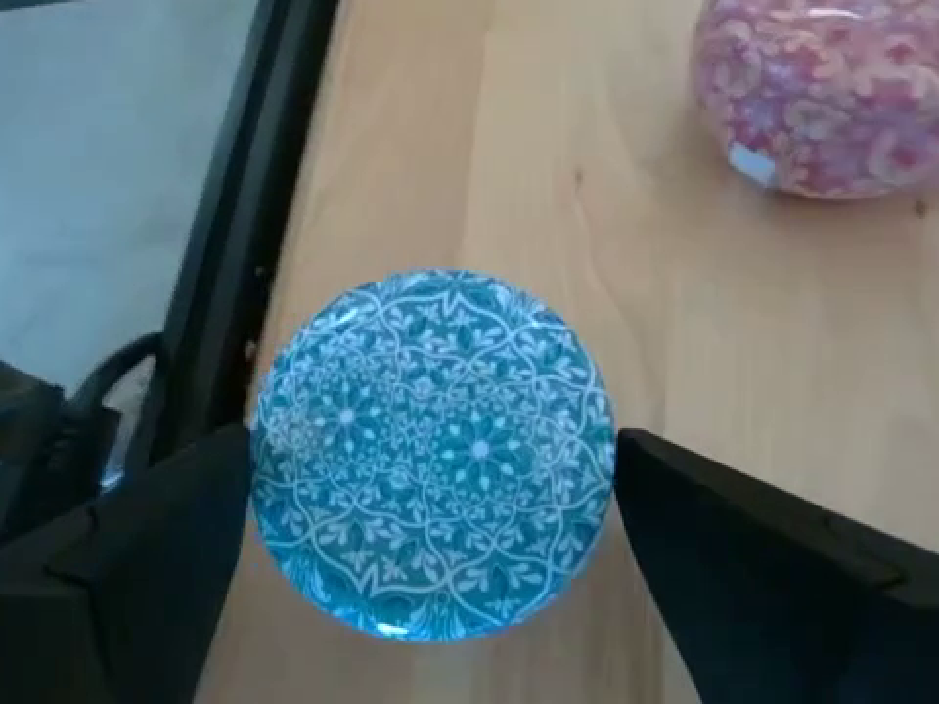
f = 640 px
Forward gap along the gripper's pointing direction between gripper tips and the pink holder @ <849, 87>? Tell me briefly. 0.019 m.
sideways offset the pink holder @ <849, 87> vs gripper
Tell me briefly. Should be 0.068 m right.
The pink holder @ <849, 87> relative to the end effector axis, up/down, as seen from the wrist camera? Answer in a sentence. It's 0.060 m up.
